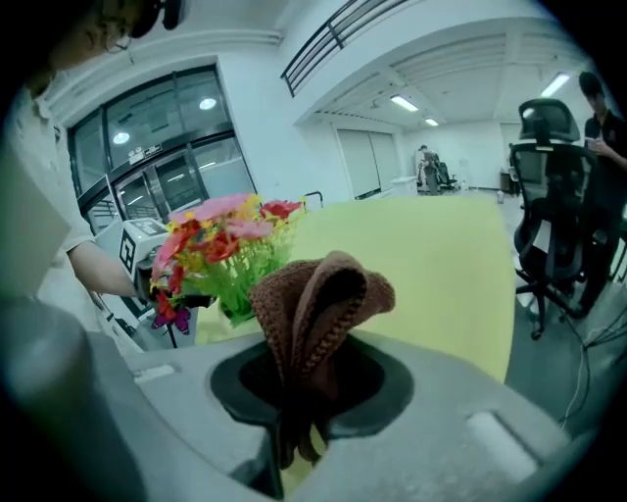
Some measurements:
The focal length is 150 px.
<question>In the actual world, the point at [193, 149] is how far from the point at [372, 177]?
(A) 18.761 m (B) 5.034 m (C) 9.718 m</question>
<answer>(B)</answer>
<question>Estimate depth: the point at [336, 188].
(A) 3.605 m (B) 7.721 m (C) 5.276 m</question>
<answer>(A)</answer>
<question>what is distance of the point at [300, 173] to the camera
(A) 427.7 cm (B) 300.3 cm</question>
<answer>(B)</answer>
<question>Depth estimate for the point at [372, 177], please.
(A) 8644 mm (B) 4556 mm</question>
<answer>(B)</answer>
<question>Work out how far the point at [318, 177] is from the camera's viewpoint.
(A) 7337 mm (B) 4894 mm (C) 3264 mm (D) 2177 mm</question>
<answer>(C)</answer>
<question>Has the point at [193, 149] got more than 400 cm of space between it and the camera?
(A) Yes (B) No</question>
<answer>(B)</answer>
